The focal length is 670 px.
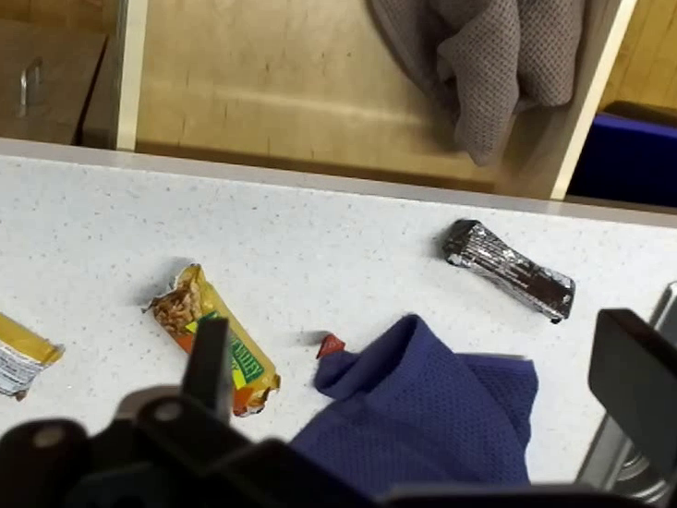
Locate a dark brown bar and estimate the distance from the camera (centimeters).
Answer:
(508,270), 48.9 centimeters

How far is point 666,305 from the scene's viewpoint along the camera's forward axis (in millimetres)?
578

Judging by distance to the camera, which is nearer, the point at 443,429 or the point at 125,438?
the point at 125,438

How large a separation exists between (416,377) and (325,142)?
0.752ft

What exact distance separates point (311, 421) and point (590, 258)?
0.252 meters

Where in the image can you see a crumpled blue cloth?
(438, 402)

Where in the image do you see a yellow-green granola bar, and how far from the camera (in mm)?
[247, 357], 468 mm

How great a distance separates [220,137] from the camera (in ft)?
1.894

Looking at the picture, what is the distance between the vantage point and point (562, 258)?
53.1cm

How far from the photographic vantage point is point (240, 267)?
46.4 centimetres

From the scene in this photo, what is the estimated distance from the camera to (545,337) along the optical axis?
1.841ft

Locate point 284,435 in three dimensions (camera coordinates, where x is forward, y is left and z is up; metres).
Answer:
(0.537, 0.044, -0.146)

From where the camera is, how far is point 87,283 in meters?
0.440

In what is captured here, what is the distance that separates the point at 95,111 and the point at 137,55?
216 mm

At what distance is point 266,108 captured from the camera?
577 mm

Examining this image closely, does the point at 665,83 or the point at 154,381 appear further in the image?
the point at 665,83

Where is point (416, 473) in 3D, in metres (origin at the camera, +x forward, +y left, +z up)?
(0.570, -0.064, -0.184)

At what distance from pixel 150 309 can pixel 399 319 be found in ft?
0.611

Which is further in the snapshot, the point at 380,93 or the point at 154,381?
the point at 380,93

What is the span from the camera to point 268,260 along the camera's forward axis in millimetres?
467
